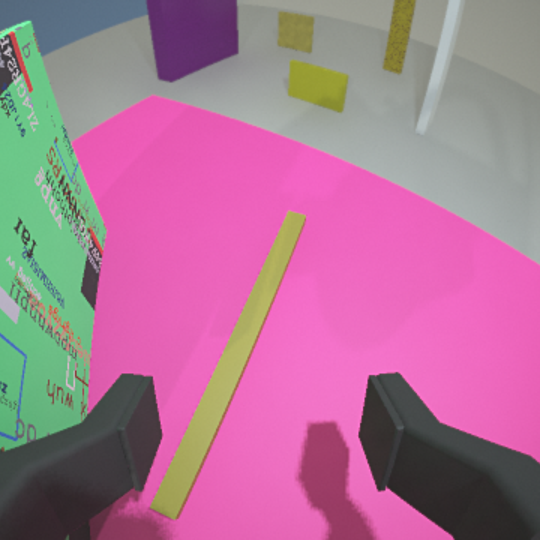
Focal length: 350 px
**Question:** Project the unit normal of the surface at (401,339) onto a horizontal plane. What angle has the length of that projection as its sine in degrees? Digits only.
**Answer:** 0

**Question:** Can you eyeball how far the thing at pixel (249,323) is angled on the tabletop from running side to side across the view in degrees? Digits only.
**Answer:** 71

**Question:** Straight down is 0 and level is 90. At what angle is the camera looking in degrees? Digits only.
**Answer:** 37

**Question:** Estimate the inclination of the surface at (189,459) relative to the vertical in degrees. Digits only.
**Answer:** 90

